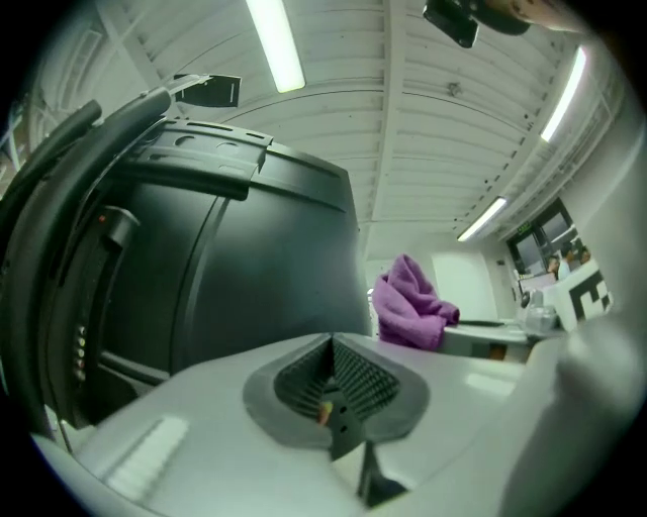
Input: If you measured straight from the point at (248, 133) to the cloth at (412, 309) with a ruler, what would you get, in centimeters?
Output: 32.1
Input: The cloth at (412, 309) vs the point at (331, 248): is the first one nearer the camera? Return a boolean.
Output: True
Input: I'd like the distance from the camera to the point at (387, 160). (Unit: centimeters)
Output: 136.4
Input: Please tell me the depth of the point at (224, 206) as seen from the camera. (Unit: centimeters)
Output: 21.5
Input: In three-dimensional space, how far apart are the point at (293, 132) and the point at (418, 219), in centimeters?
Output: 252.3
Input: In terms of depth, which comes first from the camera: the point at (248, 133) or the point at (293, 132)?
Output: point at (248, 133)
